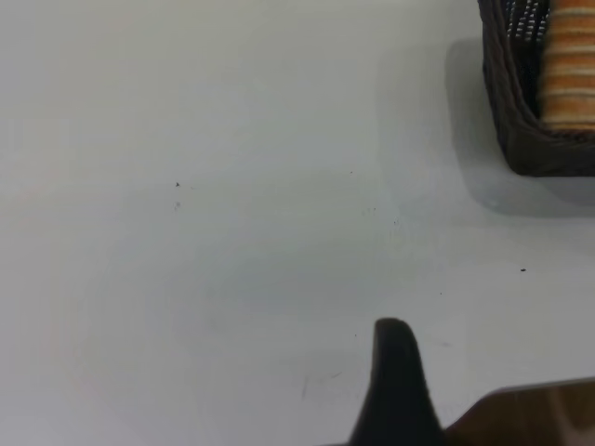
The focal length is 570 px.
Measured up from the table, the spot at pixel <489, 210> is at 0 millimetres.
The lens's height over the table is 431 millimetres.
